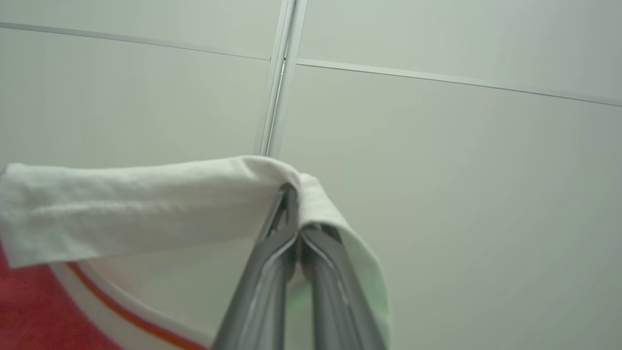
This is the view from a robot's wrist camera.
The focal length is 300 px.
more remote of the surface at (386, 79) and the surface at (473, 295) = the surface at (386, 79)
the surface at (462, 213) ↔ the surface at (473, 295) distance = 21 cm
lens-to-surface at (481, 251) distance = 78 cm
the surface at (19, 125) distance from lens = 89 cm
